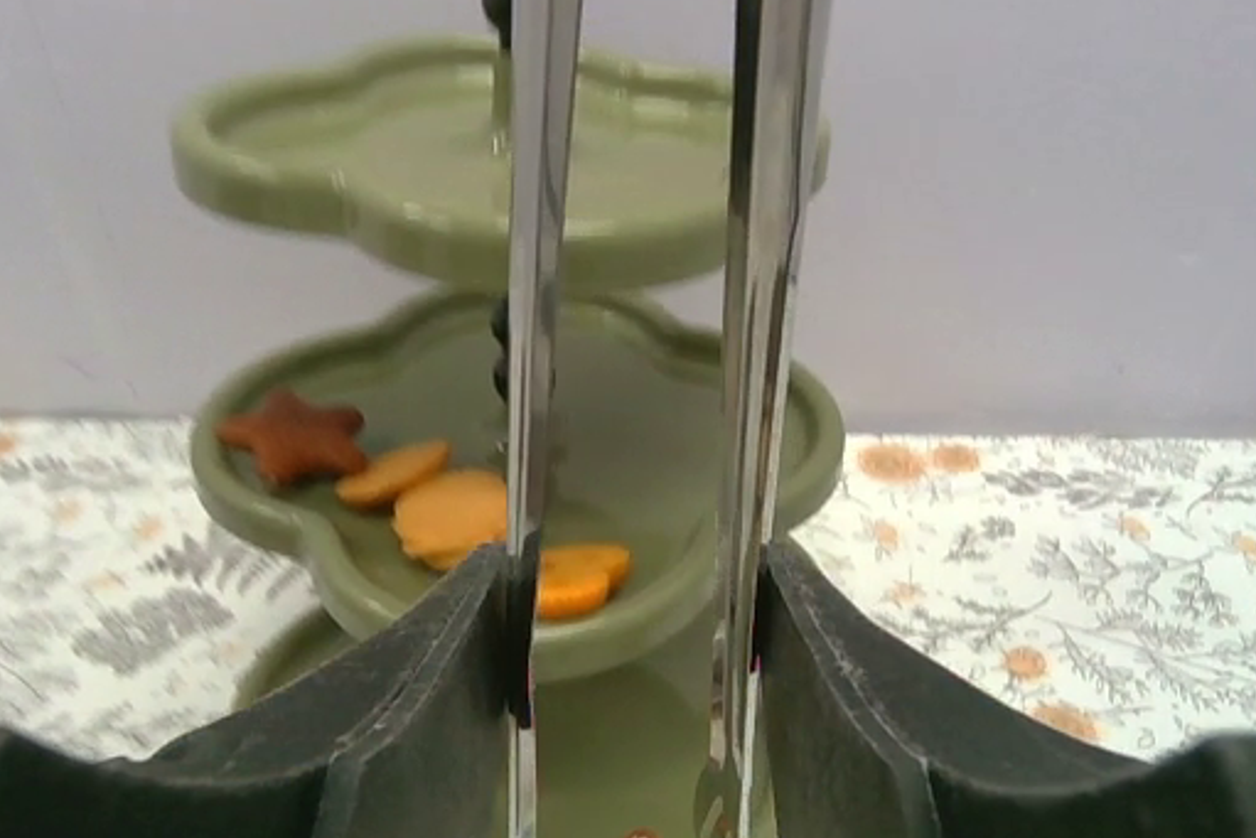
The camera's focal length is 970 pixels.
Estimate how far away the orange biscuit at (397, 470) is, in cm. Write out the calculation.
True size ≈ 4.0 cm
Edge pixels: (345, 503), (445, 441)
Size in the image = √((445 - 345)² + (503 - 441)²) = 118 px
Distance = focal length × true size / size in the image = 970 × 4.0 / 118 = 32.9 cm
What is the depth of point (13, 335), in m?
0.608
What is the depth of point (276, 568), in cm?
51.8
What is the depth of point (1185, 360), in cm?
59.1
